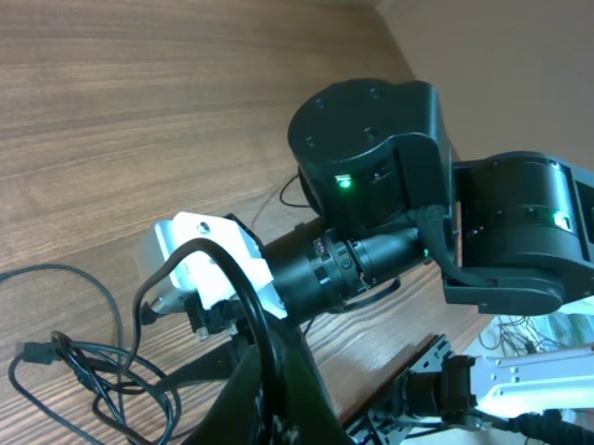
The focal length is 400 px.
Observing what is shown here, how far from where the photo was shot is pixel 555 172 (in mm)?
219

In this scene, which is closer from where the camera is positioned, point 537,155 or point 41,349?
point 537,155

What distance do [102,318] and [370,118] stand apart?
1.269ft

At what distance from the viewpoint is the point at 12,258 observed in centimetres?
40.4

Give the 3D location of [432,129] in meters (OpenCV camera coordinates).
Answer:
(0.056, -0.039, 0.169)

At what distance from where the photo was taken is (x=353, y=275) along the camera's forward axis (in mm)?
237

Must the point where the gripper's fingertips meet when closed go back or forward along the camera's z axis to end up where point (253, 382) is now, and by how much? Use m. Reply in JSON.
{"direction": "back", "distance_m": 0.023}

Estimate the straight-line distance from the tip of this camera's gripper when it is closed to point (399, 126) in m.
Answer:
0.118

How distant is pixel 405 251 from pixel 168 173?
39.9cm

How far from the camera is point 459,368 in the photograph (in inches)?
21.14

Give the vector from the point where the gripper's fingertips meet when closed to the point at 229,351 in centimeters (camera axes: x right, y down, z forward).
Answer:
(-3.3, 3.9, 13.1)

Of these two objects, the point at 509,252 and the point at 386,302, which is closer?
the point at 509,252

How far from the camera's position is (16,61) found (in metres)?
0.476

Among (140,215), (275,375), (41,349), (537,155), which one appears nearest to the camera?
(275,375)

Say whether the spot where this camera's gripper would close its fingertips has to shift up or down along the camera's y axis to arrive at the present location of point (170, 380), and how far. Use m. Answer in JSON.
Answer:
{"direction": "down", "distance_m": 0.065}

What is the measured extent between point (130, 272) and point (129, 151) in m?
0.165

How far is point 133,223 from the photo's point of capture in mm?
491

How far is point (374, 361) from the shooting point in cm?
63.7

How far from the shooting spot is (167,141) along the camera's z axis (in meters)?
0.560

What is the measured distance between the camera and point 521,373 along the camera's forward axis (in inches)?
17.89

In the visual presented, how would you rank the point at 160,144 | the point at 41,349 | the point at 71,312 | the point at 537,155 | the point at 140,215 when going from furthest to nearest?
the point at 160,144 > the point at 140,215 > the point at 71,312 > the point at 41,349 > the point at 537,155

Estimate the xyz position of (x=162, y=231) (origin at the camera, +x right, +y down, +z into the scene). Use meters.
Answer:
(-0.062, 0.004, 0.183)

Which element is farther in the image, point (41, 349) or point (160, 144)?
point (160, 144)

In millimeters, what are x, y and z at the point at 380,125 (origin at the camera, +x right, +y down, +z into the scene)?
(36, -42, 177)

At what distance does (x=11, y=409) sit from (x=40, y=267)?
0.459 ft

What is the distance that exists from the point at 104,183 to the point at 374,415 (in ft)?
1.586

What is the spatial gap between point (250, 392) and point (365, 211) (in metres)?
0.146
